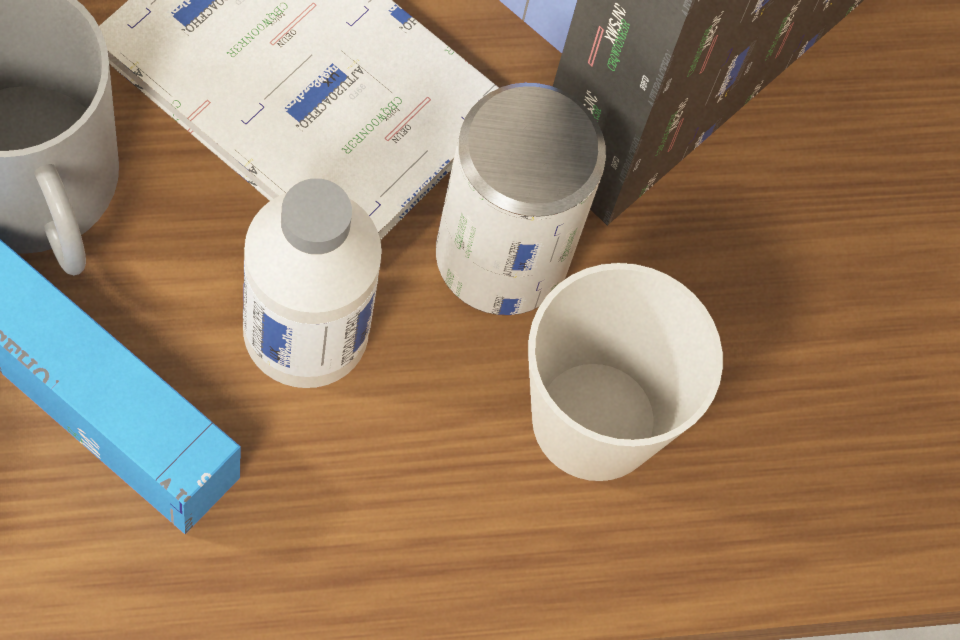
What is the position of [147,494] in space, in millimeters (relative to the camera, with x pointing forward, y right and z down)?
(1011, -152, 80)

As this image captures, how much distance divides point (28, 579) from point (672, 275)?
1.127 feet

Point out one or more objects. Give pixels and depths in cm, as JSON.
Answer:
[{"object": "can", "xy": [518, 197], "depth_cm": 96.6}, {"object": "cup", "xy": [619, 368], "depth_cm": 106.7}]

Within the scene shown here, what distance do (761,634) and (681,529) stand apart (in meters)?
0.062

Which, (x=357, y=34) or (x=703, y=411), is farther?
(x=357, y=34)

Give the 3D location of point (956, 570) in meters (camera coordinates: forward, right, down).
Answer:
(1.052, 0.227, 0.119)

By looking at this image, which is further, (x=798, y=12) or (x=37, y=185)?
(x=798, y=12)

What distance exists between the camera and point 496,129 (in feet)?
3.208

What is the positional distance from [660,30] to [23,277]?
0.311m

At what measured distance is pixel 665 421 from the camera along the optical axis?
1039 millimetres

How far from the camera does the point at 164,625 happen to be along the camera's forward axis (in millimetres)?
1001

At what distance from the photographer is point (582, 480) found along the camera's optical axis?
1.049 meters

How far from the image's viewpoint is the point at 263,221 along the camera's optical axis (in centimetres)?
96.9

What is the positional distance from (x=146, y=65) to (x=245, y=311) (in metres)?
0.152

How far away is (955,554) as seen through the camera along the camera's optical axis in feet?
3.460

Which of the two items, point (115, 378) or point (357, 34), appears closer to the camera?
point (115, 378)

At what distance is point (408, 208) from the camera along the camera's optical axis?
109.2 cm

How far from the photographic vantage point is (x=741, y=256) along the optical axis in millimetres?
1103
